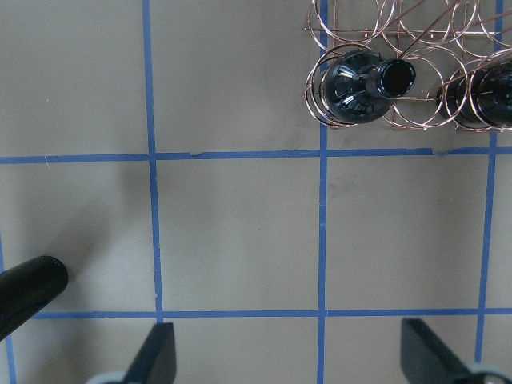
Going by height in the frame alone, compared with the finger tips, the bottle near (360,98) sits higher.
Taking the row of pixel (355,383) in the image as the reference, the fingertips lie above it.
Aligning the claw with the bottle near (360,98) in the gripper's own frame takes 3 inches to the right and 5 inches up.
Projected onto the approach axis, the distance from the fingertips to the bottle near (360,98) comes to 8 inches.
